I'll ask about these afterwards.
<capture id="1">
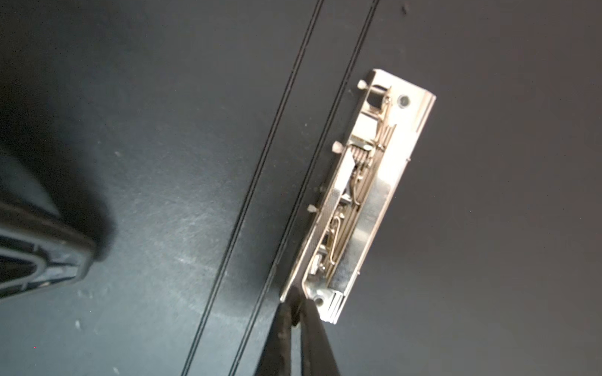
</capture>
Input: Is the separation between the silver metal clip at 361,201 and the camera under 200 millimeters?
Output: yes
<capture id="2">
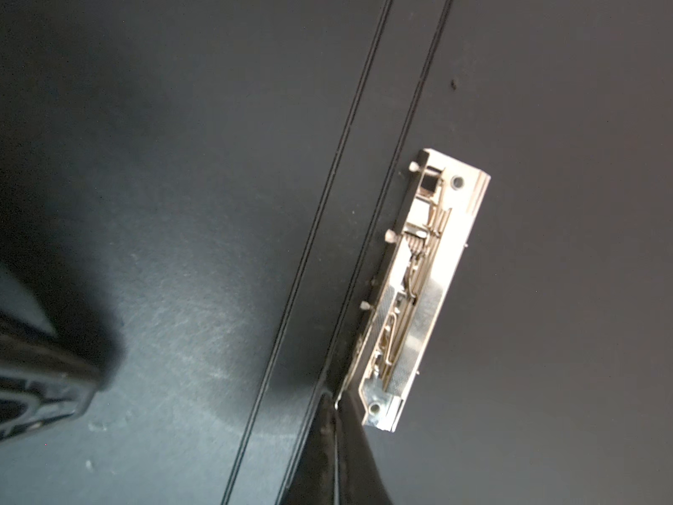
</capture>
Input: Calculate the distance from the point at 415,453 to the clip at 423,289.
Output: Roughly 70 millimeters in a straight line.
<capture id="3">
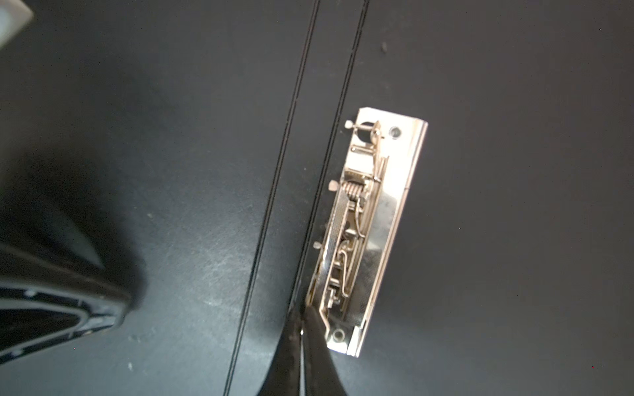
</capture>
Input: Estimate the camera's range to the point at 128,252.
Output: Maybe 113 millimeters.
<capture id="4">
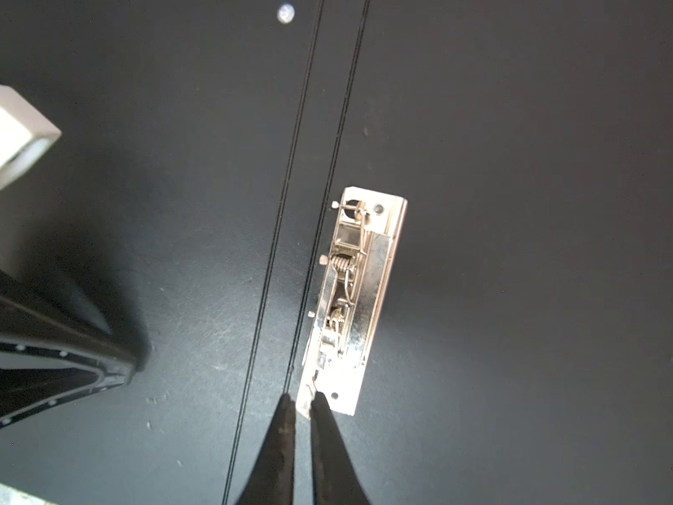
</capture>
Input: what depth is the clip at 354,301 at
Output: Estimated at 136 millimeters.
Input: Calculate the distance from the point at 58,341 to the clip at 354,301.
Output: ~136 millimeters
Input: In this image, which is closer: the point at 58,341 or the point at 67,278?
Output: The point at 58,341, it seems.
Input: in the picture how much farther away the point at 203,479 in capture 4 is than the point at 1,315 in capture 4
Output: Roughly 45 millimeters.
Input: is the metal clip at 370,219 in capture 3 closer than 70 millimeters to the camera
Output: no
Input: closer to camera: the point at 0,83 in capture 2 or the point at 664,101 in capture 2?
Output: The point at 0,83 in capture 2.
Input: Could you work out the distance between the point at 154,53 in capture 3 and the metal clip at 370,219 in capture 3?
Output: Looks like 130 millimeters.
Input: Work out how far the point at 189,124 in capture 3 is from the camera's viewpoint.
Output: Depth: 109 millimeters.
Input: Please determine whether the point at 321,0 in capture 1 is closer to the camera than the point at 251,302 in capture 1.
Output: yes
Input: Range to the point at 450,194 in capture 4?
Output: It's roughly 133 millimeters from the lens.
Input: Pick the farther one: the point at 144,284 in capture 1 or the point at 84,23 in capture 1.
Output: It would be the point at 144,284 in capture 1.
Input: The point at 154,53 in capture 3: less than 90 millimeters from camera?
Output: no
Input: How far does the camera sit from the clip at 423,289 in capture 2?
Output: Maybe 98 millimeters.
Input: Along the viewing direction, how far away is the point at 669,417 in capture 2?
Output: I'd say 133 millimeters.
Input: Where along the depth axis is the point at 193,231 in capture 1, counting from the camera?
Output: It's 104 millimeters away.
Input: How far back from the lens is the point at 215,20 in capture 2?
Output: It's roughly 87 millimeters from the lens.
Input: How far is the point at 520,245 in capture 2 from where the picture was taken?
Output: It's about 112 millimeters away.
